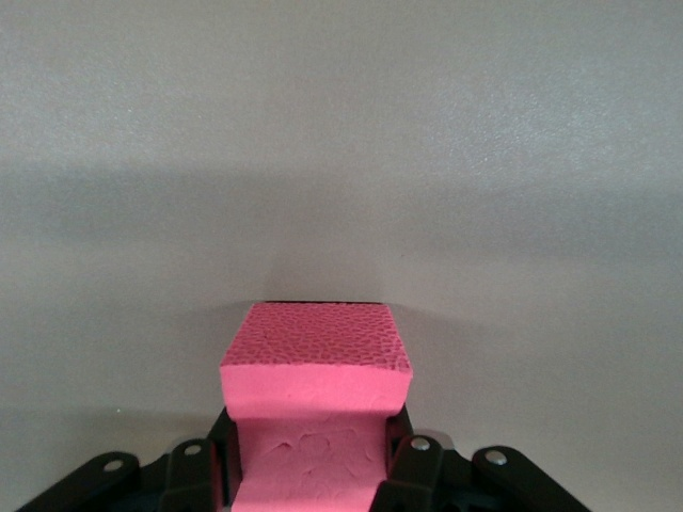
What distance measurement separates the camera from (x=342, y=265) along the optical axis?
185 millimetres

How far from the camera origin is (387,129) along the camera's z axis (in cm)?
17.3

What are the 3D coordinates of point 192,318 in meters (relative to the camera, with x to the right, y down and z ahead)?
(-0.070, 0.028, 0.190)

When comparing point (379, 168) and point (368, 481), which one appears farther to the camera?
point (379, 168)

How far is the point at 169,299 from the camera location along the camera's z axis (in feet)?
0.616

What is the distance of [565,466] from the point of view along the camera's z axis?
20.8 centimetres

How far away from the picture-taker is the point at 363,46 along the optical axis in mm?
167

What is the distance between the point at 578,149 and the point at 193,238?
0.171 meters

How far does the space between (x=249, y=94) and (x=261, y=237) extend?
0.060 metres

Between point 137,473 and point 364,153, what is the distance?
137 mm

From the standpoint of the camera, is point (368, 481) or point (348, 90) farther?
point (348, 90)

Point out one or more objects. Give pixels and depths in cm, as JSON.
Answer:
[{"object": "red cube", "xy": [317, 357], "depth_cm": 12.7}]

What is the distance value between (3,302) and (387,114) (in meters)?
0.192

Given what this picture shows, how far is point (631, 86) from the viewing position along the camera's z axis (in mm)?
170

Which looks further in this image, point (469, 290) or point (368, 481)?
point (469, 290)

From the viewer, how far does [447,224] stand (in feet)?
0.597

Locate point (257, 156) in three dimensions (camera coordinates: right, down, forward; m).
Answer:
(-0.037, -0.043, 0.175)

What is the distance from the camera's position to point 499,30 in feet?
0.544
